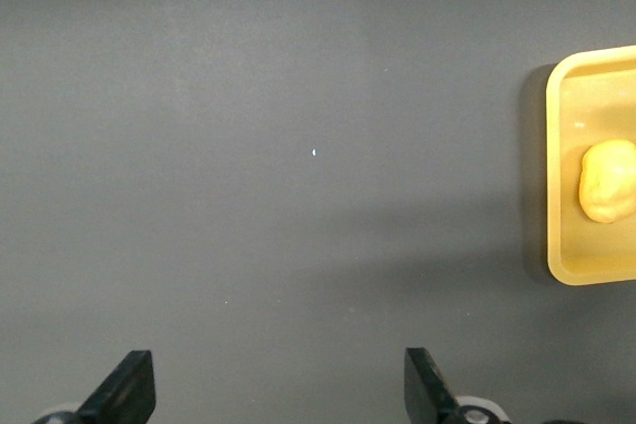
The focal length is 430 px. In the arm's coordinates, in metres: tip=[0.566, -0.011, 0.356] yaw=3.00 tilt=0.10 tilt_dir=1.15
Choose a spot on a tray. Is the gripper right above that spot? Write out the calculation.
Tray: pixel (557, 165)
Spot straight below the gripper: (307, 211)
Gap right in the picture ≈ 0.283 m
Gap up in the picture ≈ 0.053 m
Picture right, in the arm's axes = (cos(yaw), sin(yaw)) = (cos(3.00), sin(3.00)) = (-0.990, 0.141)
Picture up, in the arm's axes = (-sin(yaw), cos(yaw)) = (-0.141, -0.990)
Move = gap right × picture right + gap up × picture up = 0.283 × (-0.990, 0.141) + 0.053 × (-0.141, -0.990) = (-0.288, -0.013) m
Goal = tip + move = (0.566, -0.011) + (-0.288, -0.013) = (0.278, -0.024) m
Length of the move = √((-0.288)² + (-0.013)²) = 0.288 m
Lined up (within 0.02 m)? 0.288 ≥ 0.02, so no
